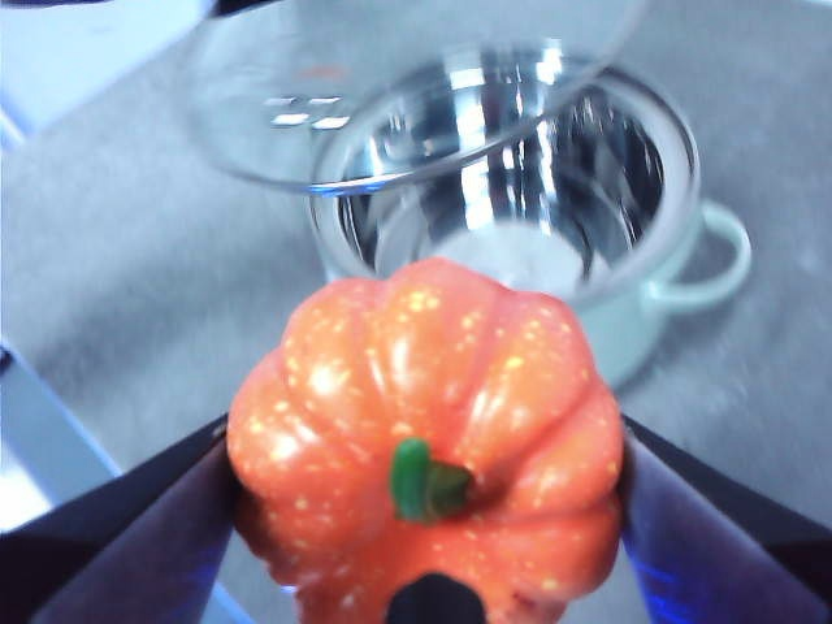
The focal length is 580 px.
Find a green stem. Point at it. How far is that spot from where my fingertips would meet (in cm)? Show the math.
Where the fingertips would meet: pixel (425, 423), depth ≈ 13.4 cm
Green stem: pixel (429, 488), depth ≈ 8.5 cm
Ahead = object depth − fingertip depth = 8.5 − 13.4 = -4.9 cm
Right of the fingertips ≈ 0.1 cm
Down from the fingertips ≈ 0.0 cm
Straight-line distance = √(ahead² + right² + down²) = √((-4.9)² + 0.1² + 0.0²) = 4.9 cm
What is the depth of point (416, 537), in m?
0.094
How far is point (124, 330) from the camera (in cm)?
51.4
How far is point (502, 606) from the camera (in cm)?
7.8
